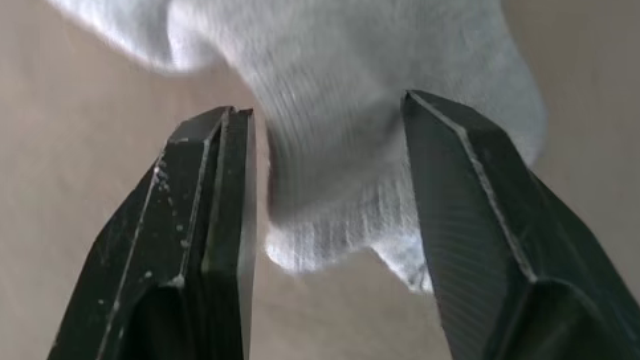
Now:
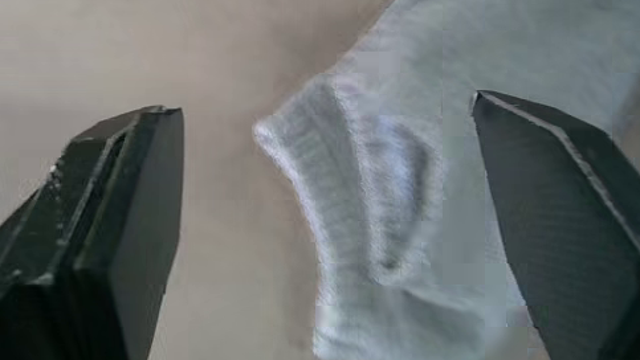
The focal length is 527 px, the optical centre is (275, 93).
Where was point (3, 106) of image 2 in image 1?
out of view
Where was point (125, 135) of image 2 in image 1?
on the gripper
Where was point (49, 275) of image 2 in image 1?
on the gripper
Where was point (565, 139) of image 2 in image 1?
on the gripper
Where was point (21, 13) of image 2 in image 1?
out of view
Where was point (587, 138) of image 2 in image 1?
on the gripper
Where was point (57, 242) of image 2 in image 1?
on the gripper
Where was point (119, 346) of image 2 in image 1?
on the gripper
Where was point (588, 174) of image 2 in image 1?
on the gripper
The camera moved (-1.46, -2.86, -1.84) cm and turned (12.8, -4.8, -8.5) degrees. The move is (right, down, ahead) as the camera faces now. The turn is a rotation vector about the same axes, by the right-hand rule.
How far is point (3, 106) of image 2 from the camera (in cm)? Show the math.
Match in image 1: out of view, so can't triangulate
Depth: about 13.1 cm
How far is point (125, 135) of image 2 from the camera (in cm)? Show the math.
Match in image 1: it moves with the camera, so can't triangulate
Depth: about 7.5 cm
